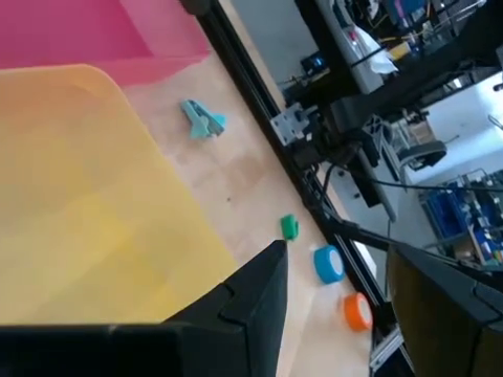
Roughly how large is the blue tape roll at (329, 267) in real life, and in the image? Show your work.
Real size ≈ 5.9 cm
Edge pixels: (323, 247), (334, 282)
Size in the image = √((334 − 323)² + (282 − 247)²) = 37 px
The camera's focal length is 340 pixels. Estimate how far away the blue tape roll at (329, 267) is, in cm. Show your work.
Distance from the camera = focal length × real size ÷ size in the image = 340 × 5.9 ÷ 37 = 54.2 cm
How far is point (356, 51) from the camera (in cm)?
86.1
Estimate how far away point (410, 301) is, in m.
0.087
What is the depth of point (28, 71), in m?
0.188
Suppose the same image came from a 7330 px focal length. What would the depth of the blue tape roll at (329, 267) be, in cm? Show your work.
Distance from the camera = focal length × real size ÷ size in the image = 7330 × 5.9 ÷ 37 = 1168.8 cm
